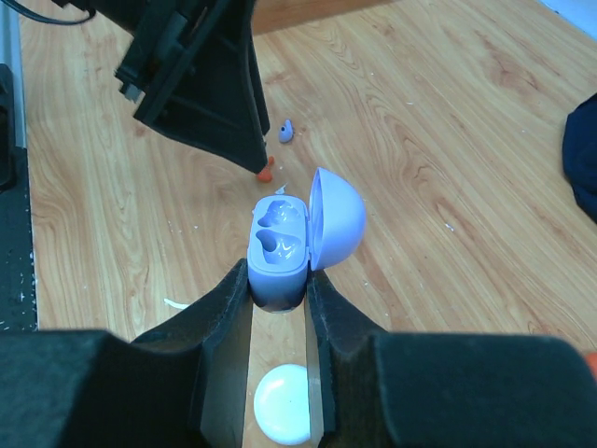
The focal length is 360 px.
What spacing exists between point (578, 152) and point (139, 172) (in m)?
0.435

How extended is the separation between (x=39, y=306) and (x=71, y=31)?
0.398 meters

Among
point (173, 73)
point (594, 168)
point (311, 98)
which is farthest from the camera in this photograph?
point (311, 98)

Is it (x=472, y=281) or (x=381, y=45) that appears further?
(x=381, y=45)

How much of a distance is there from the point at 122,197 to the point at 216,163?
0.314ft

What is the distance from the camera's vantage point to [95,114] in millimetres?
406

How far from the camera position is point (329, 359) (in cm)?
6.0

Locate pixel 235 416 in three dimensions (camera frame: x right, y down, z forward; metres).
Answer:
(-0.017, 0.054, 0.099)

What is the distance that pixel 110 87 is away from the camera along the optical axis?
430 millimetres

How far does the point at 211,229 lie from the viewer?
0.329 meters

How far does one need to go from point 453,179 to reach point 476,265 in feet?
0.305

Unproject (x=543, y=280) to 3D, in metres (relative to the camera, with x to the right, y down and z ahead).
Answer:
(0.210, 0.050, 0.304)

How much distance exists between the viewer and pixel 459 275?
30.6 centimetres

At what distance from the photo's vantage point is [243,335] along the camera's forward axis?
0.369ft

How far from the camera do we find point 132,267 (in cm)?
30.9

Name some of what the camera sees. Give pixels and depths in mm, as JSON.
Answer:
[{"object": "lilac charging case", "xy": [278, 245], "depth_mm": 127}]

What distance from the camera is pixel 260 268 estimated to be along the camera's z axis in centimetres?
11.5

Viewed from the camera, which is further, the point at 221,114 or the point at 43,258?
the point at 43,258
